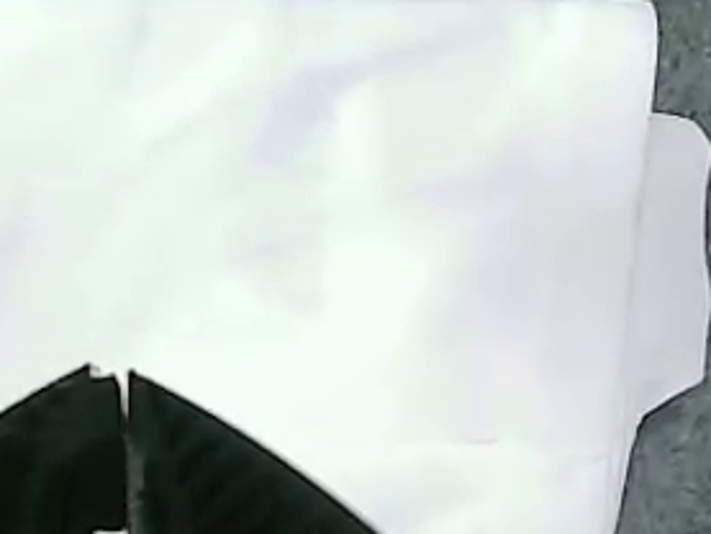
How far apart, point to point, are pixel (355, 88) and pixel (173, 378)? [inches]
Estimated: 2.6 inches.

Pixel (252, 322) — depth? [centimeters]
Around 22.3 centimeters.

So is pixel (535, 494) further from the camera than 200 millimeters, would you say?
Yes.

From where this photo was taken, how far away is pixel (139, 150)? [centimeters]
It's 21.2 centimeters away.

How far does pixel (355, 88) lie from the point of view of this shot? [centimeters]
Looks like 22.3 centimeters.

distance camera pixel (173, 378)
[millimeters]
Its depth is about 220 millimeters.

